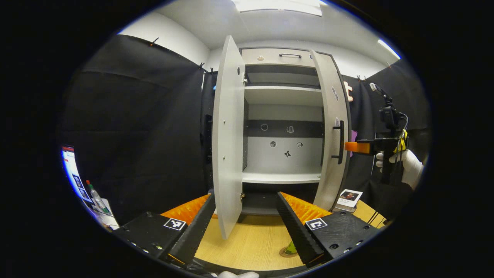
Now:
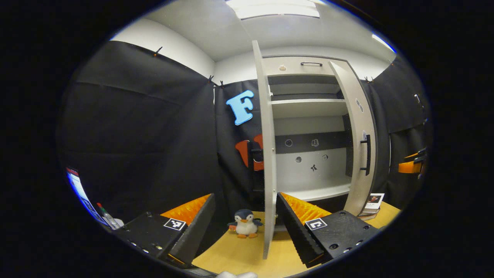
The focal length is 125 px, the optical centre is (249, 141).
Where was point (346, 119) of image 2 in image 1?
[322, 108]
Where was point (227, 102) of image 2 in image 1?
[214, 87]
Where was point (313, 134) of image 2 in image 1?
[289, 122]
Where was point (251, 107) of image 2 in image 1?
hidden
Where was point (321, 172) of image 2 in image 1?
[294, 158]
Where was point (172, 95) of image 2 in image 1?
[163, 80]
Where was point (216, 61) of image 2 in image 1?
[211, 49]
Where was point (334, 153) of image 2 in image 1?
[309, 142]
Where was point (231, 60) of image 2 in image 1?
hidden
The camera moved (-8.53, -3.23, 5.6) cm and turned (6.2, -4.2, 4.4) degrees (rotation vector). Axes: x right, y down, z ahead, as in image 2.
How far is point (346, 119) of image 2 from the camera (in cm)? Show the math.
Match in image 1: (322, 108)
Lens distortion: too large to triangulate
Estimated depth ≈ 57.7 cm
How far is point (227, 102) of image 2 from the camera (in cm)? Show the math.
Match in image 1: (214, 87)
Lens distortion: too large to triangulate
Estimated depth ≈ 114.2 cm
